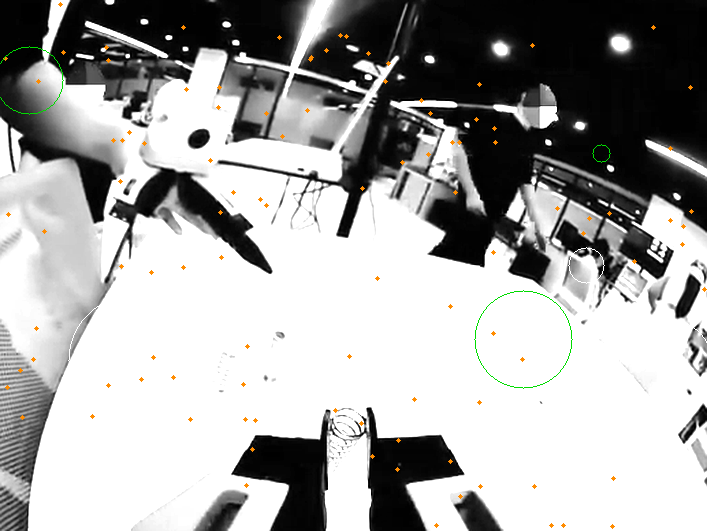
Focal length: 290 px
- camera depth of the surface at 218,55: 4039 millimetres
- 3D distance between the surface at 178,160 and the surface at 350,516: 329 millimetres
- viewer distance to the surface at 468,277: 730 millimetres
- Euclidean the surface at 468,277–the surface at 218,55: 6012 millimetres
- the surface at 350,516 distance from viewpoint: 152 millimetres
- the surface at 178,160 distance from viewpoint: 217 millimetres
